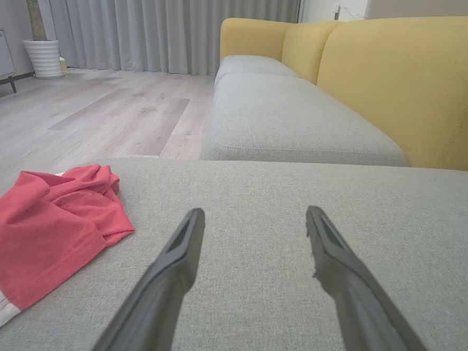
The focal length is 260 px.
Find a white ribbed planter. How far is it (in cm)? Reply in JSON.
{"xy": [41, 48], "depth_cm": 253.3}
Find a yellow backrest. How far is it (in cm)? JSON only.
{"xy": [461, 82], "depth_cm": 58.8}
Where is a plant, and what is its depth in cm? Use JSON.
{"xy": [34, 5], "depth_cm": 242.8}
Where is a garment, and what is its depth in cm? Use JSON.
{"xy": [25, 240], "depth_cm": 20.9}
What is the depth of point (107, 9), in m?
3.054
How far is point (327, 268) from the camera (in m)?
0.081
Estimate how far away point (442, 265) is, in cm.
27.2
